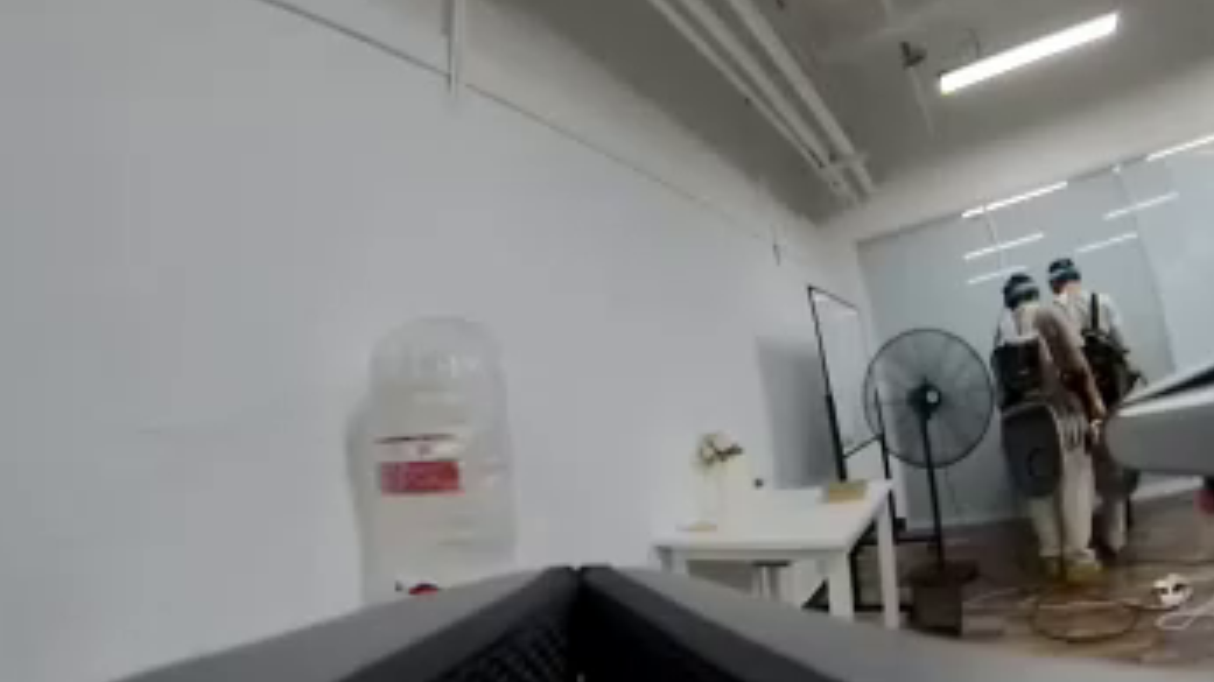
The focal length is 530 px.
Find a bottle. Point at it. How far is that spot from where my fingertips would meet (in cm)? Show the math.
Where the fingertips would meet: pixel (590, 557), depth ≈ 11.0 cm
Bottle: pixel (446, 522), depth ≈ 82.7 cm
Forward = object depth − fingertip depth = 82.7 − 11.0 = 71.7 cm
Right of the fingertips ≈ -18.7 cm
Down from the fingertips ≈ 29.0 cm
Straight-line distance = √(forward² + right² + down²) = √(71.7² + (-18.7)² + 29.0²) = 79.6 cm
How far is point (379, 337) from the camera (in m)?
1.07
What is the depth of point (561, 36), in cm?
190.5
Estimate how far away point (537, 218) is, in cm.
154.1
